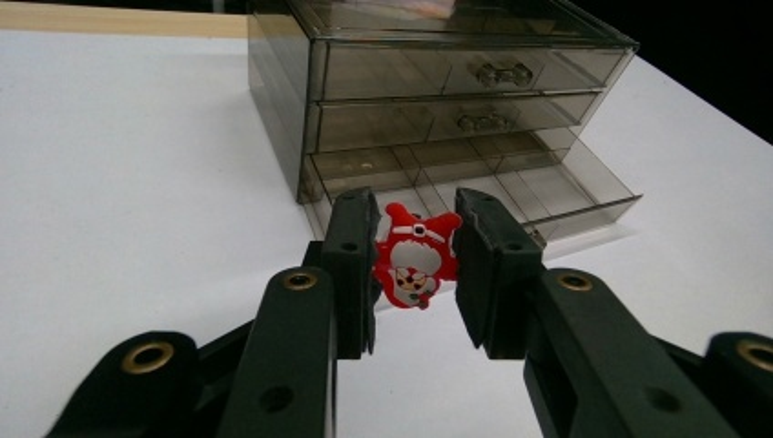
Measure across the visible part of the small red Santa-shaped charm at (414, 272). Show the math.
Actual size ≈ 2.2 cm
Opposite edges: (412, 304), (419, 219)
Size in pixels = √((419 − 412)² + (304 − 219)²) = 85 px
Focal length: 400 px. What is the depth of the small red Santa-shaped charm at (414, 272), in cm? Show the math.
Distance from the camera = focal length × actual size ÷ size in pixels = 400 × 2.2 ÷ 85 = 10.4 cm
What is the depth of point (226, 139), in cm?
26.7
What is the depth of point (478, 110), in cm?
24.7
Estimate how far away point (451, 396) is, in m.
0.184
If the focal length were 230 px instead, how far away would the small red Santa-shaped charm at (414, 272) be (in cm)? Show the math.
Distance from the camera = focal length × actual size ÷ size in pixels = 230 × 2.2 ÷ 85 = 6.0 cm
